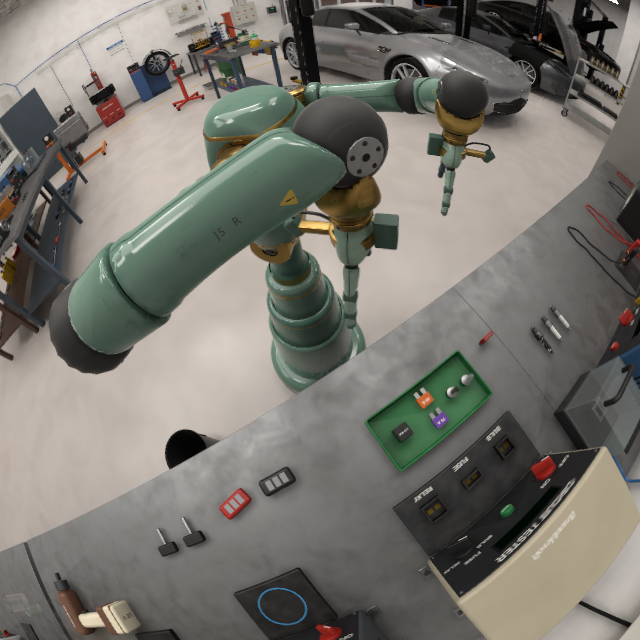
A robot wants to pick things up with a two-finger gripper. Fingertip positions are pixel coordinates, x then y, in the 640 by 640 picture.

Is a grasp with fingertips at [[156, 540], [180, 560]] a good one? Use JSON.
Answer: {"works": true}

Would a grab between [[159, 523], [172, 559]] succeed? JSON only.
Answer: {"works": true}

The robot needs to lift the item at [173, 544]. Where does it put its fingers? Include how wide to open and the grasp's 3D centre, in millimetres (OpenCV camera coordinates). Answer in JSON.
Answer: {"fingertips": [[167, 560], [169, 534]], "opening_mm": 70, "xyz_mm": [-325, 488, 429]}

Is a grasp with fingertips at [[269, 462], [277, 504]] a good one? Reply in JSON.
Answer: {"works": true}

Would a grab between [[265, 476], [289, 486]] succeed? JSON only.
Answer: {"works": false, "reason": "too_narrow"}

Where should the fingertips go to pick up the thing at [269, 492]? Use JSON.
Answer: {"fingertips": [[268, 468], [284, 495]]}

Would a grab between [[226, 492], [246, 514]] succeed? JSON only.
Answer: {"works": true}

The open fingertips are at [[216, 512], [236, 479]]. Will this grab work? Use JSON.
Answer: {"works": false, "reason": "slips"}

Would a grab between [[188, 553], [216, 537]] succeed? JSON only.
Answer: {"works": false, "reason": "slips"}

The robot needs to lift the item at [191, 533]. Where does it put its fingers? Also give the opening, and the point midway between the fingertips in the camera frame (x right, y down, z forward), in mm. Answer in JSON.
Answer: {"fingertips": [[180, 543], [206, 525]], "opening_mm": 88, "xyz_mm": [-260, 441, 444]}

